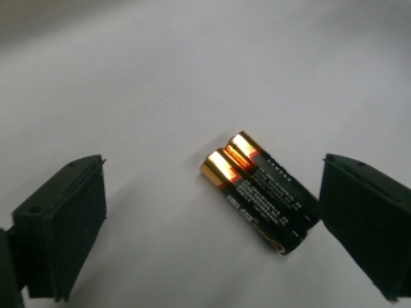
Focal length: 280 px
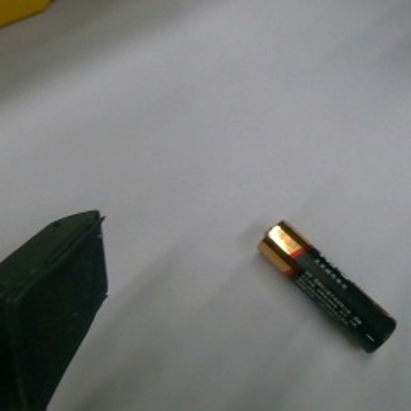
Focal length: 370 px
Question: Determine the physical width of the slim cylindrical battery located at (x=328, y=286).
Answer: 0.5 inches.

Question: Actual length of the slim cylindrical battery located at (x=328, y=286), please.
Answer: 2.0 inches.

